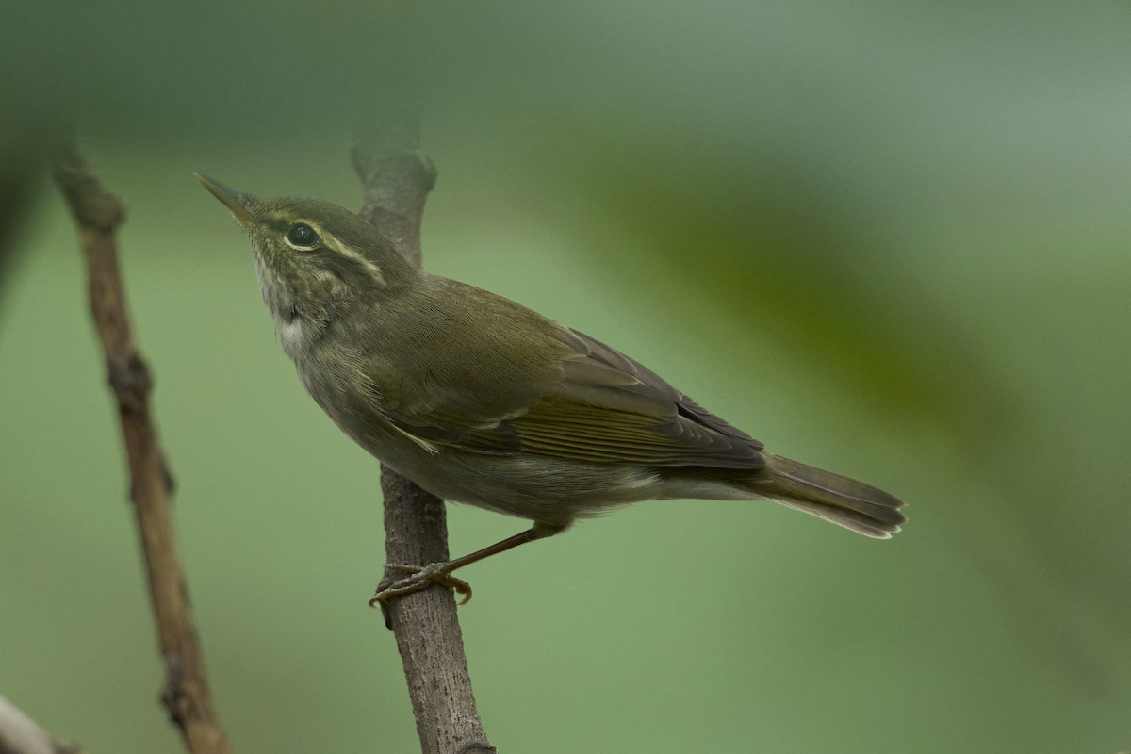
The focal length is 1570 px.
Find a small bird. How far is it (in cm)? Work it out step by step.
Position in the image: (502, 396)
Edge pixels: (197, 175), (887, 537)
Apparent size = √((887 - 197)² + (537 - 175)²) = 779 px
Real size ≈ 12.0 cm
Distance = focal length × real size / apparent size = 1570 × 12.0 / 779 = 24.2 cm
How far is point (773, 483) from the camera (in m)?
0.250
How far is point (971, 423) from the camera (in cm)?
11.6
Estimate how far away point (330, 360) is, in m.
0.239
